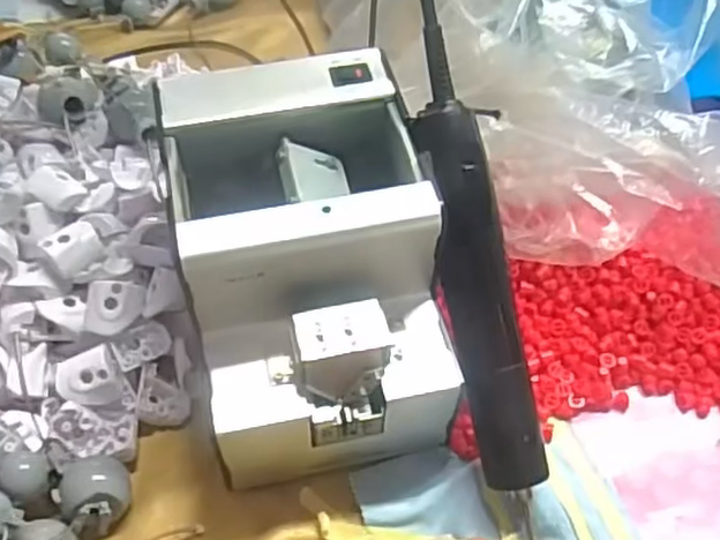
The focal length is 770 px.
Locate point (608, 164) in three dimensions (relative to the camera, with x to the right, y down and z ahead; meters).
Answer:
(0.138, -0.059, 0.429)

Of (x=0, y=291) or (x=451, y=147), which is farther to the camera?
(x=0, y=291)

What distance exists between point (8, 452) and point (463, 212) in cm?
27.2

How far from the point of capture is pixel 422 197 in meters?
0.367

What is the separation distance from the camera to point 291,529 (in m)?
0.410

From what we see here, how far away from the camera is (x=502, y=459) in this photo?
0.397m

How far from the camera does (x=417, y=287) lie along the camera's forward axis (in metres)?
0.411

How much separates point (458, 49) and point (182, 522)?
1.066 ft

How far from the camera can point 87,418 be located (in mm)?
425

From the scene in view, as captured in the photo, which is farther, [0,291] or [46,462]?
[0,291]

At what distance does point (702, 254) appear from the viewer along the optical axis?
20.17 inches

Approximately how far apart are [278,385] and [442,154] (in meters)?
0.146

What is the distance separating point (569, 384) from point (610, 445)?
4.1cm

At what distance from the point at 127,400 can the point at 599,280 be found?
0.973ft

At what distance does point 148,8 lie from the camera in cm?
69.0

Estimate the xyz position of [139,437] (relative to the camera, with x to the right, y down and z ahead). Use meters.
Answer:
(-0.128, 0.097, 0.444)

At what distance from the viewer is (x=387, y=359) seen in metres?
0.379

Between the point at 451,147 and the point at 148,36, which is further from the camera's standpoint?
the point at 148,36

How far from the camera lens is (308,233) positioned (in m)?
0.357

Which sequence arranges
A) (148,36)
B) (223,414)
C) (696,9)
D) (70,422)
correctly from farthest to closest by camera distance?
(148,36), (696,9), (70,422), (223,414)

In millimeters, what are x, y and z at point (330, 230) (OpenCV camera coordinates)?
(-14, -19, 358)

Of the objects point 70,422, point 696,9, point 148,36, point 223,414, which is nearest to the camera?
point 223,414

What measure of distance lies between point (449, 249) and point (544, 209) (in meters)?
0.115
